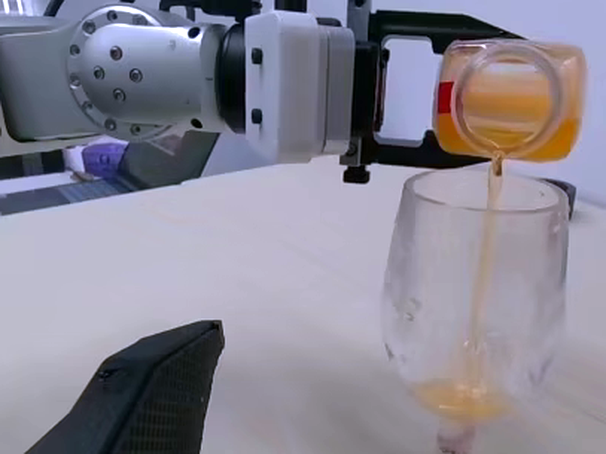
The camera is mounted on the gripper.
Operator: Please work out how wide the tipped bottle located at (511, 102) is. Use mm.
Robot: 51 mm.
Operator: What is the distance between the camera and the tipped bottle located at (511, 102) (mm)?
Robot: 200 mm.
